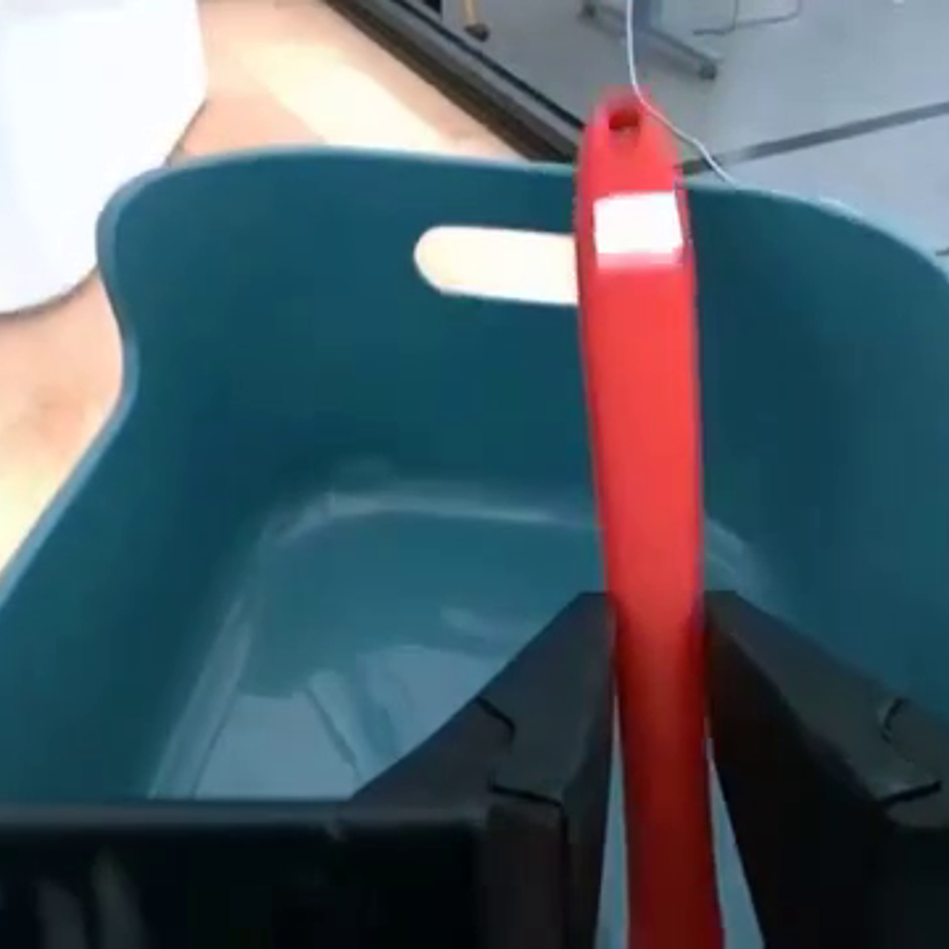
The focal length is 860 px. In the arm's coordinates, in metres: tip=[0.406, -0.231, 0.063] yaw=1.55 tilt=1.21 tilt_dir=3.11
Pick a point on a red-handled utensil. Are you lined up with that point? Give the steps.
Red-handled utensil: at (633, 396)
Going straight down, the gripper lands at: (653, 624)
Gap right in the image: about -0.006 m
Gap up in the image: about 0.006 m
Image right, in the arm's axes = (cos(yaw), sin(yaw)) = (cos(1.55), sin(1.55)) = (0.021, 1.000)
Image up, in the arm's axes = (-sin(yaw), cos(yaw)) = (-1.000, 0.021)
Move = gap right * image right + gap up * image up = -0.006 * (0.021, 1.000) + 0.006 * (-1.000, 0.021) = (-0.006, -0.006) m
Goal = tip + move = (0.406, -0.231) + (-0.006, -0.006) = (0.400, -0.237) m
Distance to move = sqrt((-0.006)^2 + (-0.006)^2) = 0.008 m
Lined up (within 0.02 m)? 0.008 < 0.02, so yes
